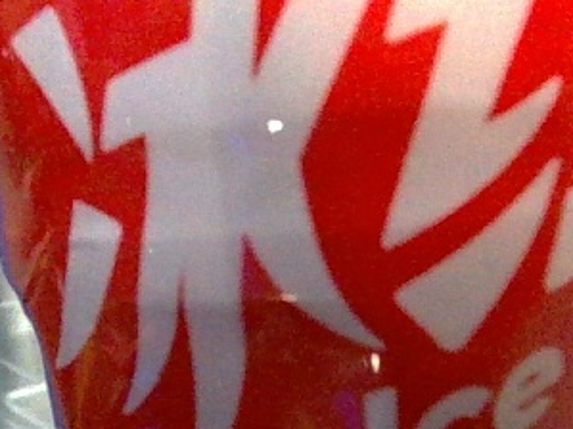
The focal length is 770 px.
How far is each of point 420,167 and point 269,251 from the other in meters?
0.011

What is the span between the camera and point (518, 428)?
55mm

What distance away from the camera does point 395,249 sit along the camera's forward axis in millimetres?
51

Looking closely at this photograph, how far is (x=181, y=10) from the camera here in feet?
0.164

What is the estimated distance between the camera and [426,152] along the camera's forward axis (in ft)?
0.166

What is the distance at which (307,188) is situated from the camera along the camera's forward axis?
0.051 m

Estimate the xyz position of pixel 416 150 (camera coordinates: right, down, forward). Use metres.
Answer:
(0.008, -0.004, 0.050)

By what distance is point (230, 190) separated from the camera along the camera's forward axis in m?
0.051

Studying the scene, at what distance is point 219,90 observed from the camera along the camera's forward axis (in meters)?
0.051

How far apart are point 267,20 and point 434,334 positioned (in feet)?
0.077

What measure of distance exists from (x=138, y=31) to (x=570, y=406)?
0.041 m

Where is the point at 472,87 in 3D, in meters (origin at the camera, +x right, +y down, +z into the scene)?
(0.012, -0.008, 0.050)

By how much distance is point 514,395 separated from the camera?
2.14 inches

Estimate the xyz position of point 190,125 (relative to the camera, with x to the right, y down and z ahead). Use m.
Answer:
(-0.006, -0.006, 0.051)

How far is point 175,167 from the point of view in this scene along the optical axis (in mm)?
52

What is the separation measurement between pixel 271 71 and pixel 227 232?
0.43 inches
